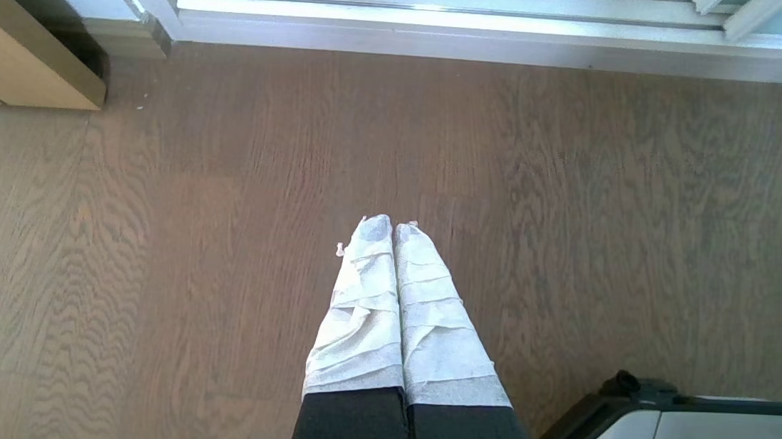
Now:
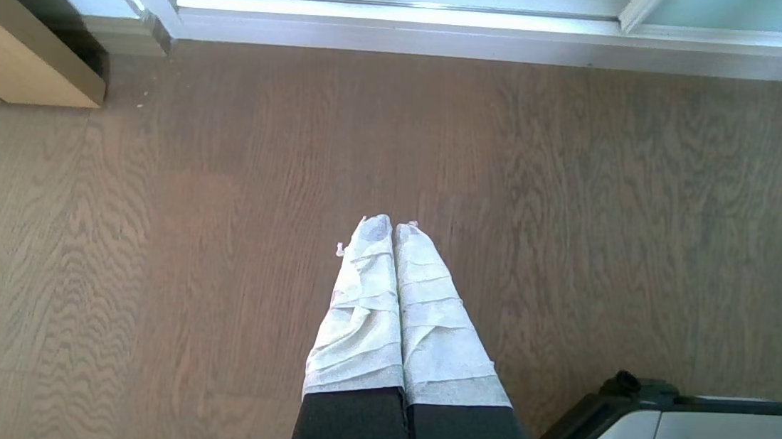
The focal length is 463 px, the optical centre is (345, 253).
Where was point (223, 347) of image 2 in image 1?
[223, 348]
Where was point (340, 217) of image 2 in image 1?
[340, 219]
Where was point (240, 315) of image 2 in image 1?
[240, 317]
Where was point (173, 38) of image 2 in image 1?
[174, 40]
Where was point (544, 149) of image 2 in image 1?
[544, 151]
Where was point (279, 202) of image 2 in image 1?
[280, 204]
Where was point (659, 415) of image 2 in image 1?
[658, 415]
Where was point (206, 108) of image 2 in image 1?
[206, 110]
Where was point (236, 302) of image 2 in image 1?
[236, 304]
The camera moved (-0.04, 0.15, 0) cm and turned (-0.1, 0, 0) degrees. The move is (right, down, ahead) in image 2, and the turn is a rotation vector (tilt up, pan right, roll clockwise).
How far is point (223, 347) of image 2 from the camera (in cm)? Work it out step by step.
Match in image 1: (223, 348)
Lens distortion: small
Corrected for the turn = (223, 348) rotated by (0.1, 0, 0) degrees = (223, 347)
Disparity in x = 223 − 223 = 0 px, too small to triangulate
Estimated depth ≈ 68.2 cm
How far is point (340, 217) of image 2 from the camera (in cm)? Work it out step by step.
Match in image 1: (340, 219)
Lens distortion: small
Corrected for the turn = (340, 219) rotated by (0.1, 0, 0) degrees = (340, 218)
Disparity in y = 218 − 217 = 1 px, too small to triangulate
Estimated depth ≈ 70.7 cm
